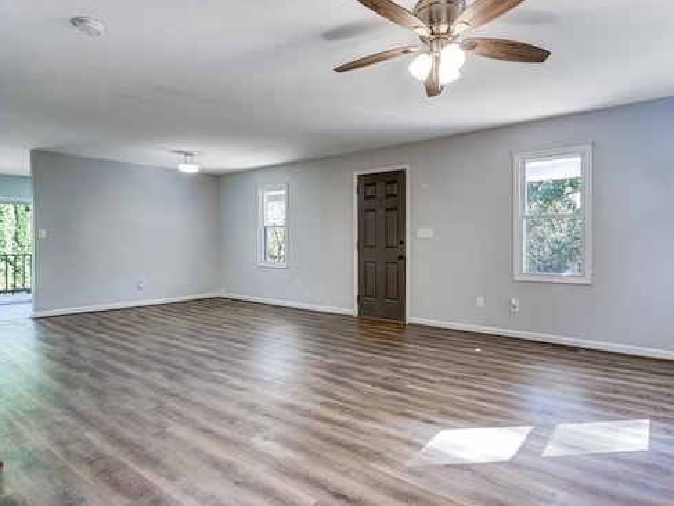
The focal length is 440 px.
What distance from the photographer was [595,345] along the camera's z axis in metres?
4.32

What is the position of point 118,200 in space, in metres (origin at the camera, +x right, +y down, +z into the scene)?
(-3.61, -0.89, 7.45)

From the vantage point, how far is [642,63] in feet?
10.1

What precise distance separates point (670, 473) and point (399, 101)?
342cm

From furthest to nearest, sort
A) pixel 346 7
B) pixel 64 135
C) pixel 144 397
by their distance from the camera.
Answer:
1. pixel 64 135
2. pixel 144 397
3. pixel 346 7

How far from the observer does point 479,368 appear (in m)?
3.81

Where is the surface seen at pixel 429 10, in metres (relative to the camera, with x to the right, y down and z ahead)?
(0.51, -1.33, 2.31)

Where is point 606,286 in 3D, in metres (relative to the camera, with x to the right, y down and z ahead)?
(2.72, 0.33, 4.23)

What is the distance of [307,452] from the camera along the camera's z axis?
94.6 inches

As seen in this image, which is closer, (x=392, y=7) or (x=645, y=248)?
(x=392, y=7)

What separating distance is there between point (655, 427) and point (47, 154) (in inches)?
308

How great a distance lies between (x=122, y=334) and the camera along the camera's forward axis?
17.8 ft

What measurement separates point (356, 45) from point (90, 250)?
5980 millimetres

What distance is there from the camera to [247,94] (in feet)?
13.1

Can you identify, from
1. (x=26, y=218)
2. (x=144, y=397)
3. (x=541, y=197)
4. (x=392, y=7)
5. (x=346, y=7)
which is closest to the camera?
(x=392, y=7)

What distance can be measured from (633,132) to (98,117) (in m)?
5.49

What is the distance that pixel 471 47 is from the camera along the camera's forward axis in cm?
240

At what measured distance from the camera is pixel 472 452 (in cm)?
234

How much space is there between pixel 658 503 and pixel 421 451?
107 cm

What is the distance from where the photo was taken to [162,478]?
2.19m

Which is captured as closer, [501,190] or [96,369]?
[96,369]

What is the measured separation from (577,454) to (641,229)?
106 inches

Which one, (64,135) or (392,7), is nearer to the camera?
(392,7)
